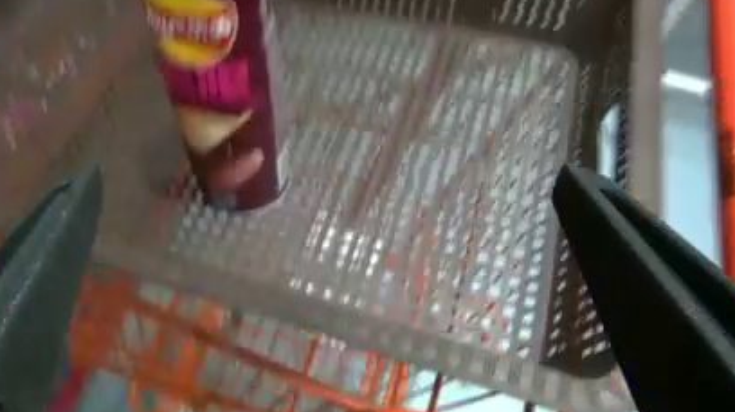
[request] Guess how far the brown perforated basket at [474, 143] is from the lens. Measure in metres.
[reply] 0.456 metres
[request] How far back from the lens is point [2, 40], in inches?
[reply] 19.5 inches
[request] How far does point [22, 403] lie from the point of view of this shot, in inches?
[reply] 3.2 inches
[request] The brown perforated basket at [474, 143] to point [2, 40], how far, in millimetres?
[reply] 421 millimetres
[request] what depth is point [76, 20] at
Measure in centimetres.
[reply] 52.0 centimetres
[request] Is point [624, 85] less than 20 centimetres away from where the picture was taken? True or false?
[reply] False
